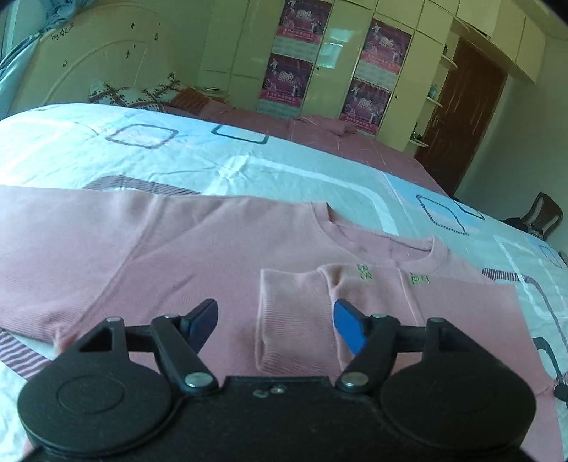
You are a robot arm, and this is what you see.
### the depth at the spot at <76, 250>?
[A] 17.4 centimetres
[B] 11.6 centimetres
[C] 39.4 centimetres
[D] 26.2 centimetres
A

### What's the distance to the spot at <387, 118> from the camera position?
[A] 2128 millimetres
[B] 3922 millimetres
A

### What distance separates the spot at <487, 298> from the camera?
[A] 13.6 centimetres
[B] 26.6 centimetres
B

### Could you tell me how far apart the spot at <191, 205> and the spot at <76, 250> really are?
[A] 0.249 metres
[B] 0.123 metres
B

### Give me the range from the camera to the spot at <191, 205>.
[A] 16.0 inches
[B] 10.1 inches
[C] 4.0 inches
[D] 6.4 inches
B

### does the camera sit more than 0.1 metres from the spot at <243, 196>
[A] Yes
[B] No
A

